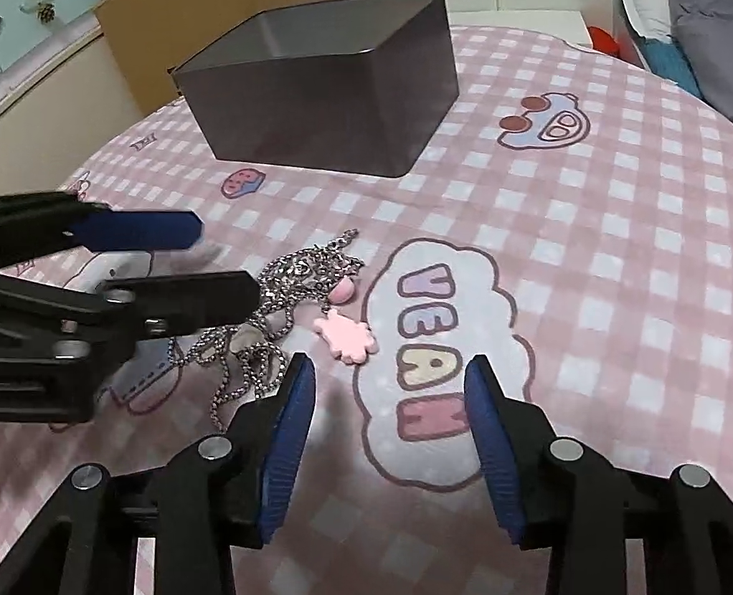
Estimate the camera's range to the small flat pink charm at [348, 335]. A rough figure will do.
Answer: 0.16 m
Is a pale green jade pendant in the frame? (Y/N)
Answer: N
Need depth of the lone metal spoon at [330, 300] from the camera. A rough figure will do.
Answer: Not in frame
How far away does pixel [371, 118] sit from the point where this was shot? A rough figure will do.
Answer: 0.19 m
